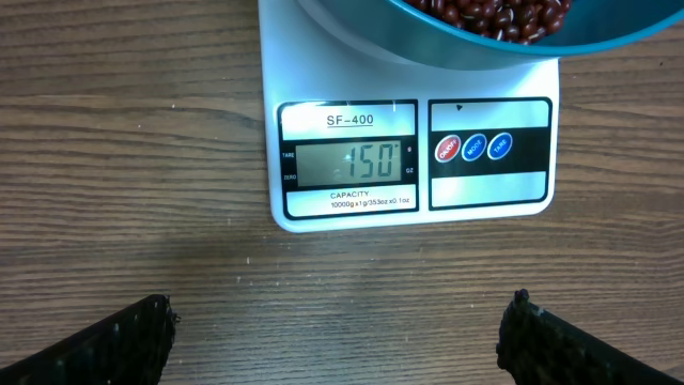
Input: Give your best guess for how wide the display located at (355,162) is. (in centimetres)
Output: About 2.0 cm.
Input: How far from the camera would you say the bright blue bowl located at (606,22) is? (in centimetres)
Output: About 12.0 cm.
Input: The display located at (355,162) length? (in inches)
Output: About 2.0 in.
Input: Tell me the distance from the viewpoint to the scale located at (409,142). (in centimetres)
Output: About 17.3 cm.
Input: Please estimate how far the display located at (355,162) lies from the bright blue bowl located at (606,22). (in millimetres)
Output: About 109 mm.
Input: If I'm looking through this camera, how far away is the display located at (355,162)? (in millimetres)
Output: About 171 mm.
